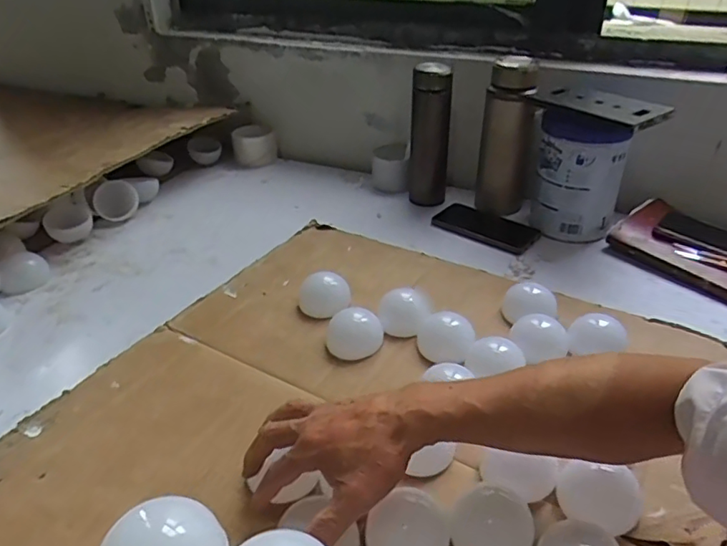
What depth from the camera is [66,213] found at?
34.40 inches

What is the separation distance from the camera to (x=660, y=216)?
0.819 meters

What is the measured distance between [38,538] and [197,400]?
17.2 cm

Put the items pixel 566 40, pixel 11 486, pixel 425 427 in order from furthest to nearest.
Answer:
1. pixel 566 40
2. pixel 11 486
3. pixel 425 427

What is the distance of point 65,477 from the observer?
1.634 feet

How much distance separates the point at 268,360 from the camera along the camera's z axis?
0.627m

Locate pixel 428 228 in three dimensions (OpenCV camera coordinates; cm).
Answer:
(10.5, -7.1, 88.6)

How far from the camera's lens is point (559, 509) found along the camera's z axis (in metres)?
0.462

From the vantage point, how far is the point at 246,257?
2.783ft

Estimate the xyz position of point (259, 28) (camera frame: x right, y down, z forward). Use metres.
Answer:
(-0.206, -0.485, 1.096)

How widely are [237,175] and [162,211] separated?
16.2cm

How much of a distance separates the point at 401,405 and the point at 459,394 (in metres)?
0.044

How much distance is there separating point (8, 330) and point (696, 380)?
0.739 m

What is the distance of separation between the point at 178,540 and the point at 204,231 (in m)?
0.653

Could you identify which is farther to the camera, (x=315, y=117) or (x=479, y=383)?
(x=315, y=117)

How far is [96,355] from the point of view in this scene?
2.100 ft

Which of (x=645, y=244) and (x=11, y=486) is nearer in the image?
(x=11, y=486)

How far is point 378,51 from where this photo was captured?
97.3 cm

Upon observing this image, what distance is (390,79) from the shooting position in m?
0.970

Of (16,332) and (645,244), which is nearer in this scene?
(16,332)

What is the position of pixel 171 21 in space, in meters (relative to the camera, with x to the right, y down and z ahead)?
(-0.397, -0.519, 1.148)

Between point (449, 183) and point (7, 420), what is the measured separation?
0.765m

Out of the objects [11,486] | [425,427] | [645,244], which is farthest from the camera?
[645,244]
